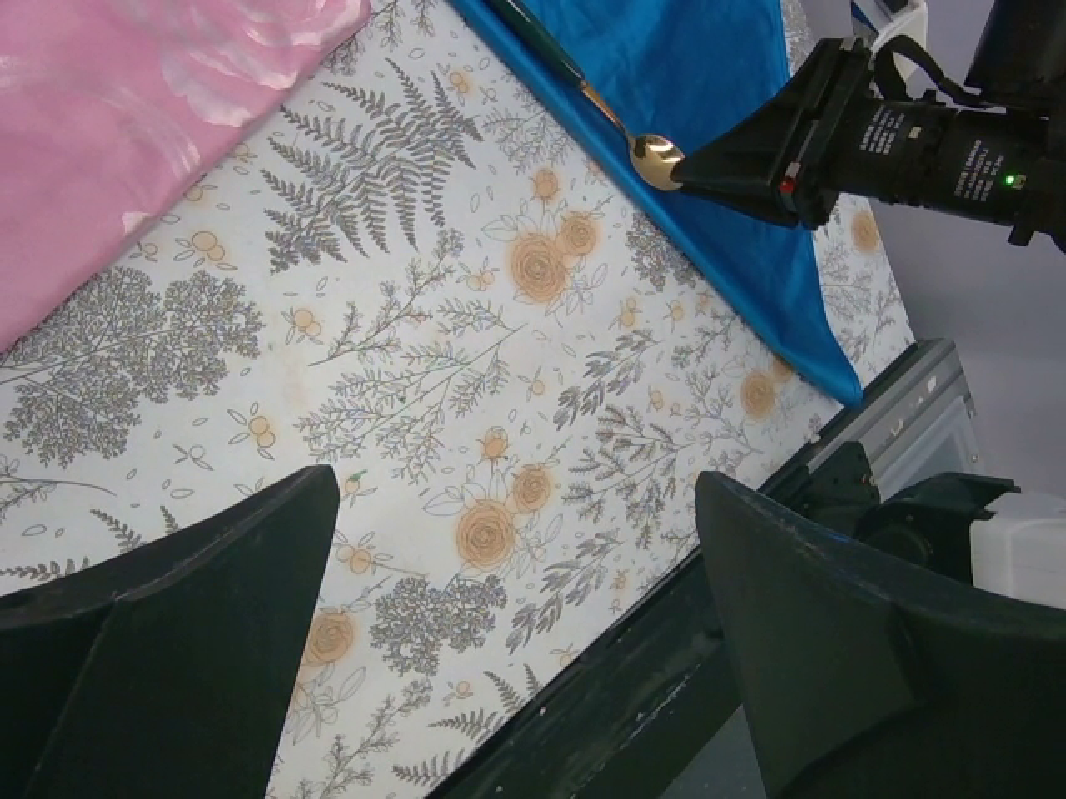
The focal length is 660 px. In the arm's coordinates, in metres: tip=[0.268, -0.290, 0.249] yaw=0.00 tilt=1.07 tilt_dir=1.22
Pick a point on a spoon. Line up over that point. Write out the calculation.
Spoon: at (653, 153)
Where the gripper would land: (288, 474)
Offset right in the picture ~ 0.230 m
Offset up in the picture ~ 0.222 m
Picture right, in the arm's axes = (cos(yaw), sin(yaw)) = (cos(0.00), sin(0.00)) = (1.000, 0.000)
Picture up, in the arm's axes = (-sin(yaw), cos(yaw)) = (0.000, 1.000)
Move = offset right * picture right + offset up * picture up = 0.230 * (1.000, 0.000) + 0.222 * (0.000, 1.000) = (0.230, 0.222) m
Goal = tip + move = (0.268, -0.290) + (0.230, 0.222) = (0.498, -0.068) m
Distance to move = sqrt(0.230**2 + 0.222**2) = 0.320 m
Lined up before moving (within 0.02 m)? 0.320 >= 0.02, so no
